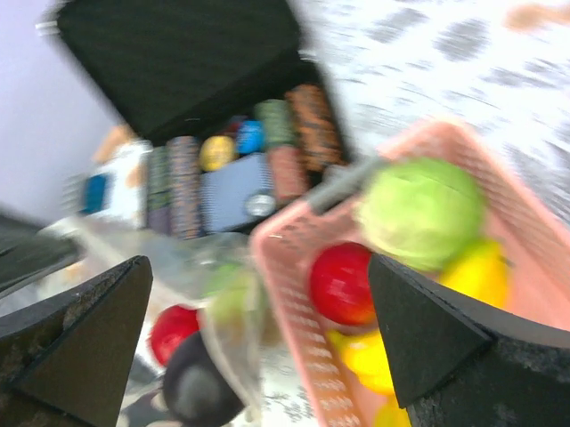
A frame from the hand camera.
Q: Which direction, left or right, aligns the end effector with the cabbage at pixel (419,208)?
A: right
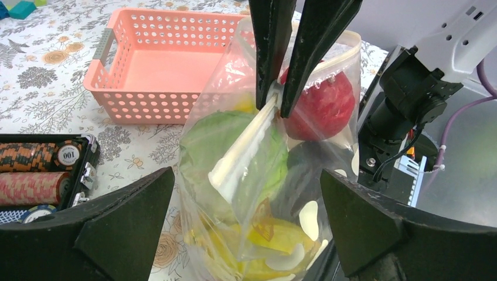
Q: Which direction, left or right, aligns the end effector with the pale green cabbage at pixel (211,134)?
A: left
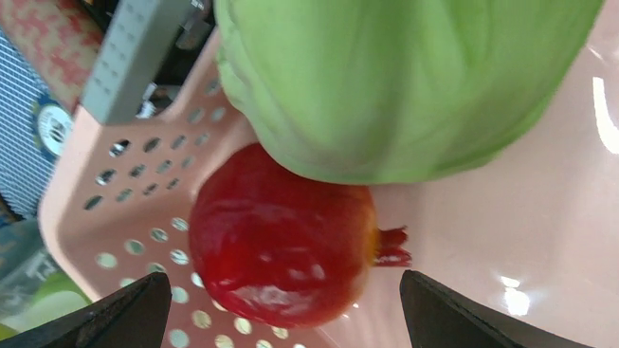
Q: Which direction, left or right, aligns the end effector with the cabbage at pixel (393,85)?
A: right
